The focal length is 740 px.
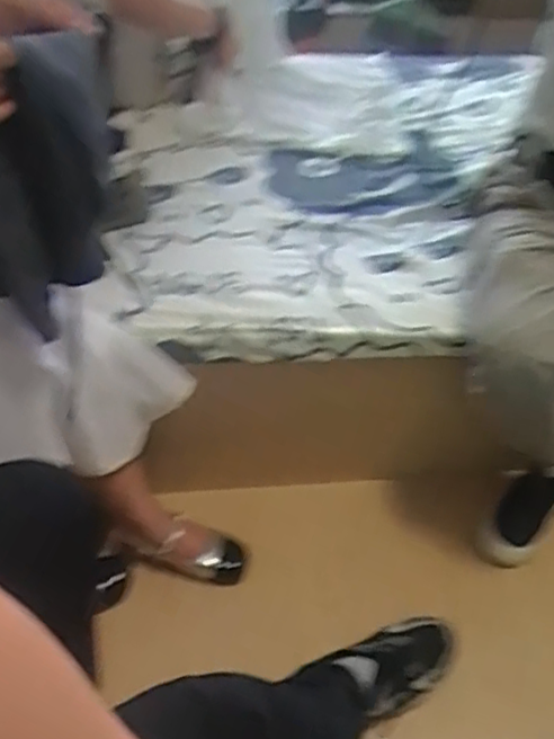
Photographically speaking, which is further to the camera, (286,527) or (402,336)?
(286,527)

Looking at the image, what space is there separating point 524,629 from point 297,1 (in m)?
1.978

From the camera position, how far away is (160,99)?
5.410 feet

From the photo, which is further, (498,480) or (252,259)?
(498,480)

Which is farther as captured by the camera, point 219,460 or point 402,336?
point 219,460

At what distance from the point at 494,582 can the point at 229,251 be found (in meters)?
0.708

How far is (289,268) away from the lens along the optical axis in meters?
1.214

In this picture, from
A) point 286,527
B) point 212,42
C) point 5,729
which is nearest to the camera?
point 5,729

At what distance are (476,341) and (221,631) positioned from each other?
590mm

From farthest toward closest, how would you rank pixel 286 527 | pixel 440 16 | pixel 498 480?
pixel 440 16
pixel 498 480
pixel 286 527

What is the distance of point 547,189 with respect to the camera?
3.711ft

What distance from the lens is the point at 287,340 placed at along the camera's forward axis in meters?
1.101

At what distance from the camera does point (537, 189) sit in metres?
1.142

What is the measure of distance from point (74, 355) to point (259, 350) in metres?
0.272

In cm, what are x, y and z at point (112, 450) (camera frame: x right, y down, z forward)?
(-22.7, 11.1, 102.2)

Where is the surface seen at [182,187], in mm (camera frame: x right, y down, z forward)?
(-173, -334, 1379)

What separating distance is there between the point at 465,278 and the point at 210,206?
47.7 centimetres

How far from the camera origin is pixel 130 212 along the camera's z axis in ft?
4.210

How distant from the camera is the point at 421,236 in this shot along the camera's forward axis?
4.280ft

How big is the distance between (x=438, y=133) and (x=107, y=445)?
3.364 feet

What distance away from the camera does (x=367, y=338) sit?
1120 millimetres

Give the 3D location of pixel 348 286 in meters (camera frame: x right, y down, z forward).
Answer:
(0.114, -0.131, 1.187)

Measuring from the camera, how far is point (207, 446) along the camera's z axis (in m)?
1.606
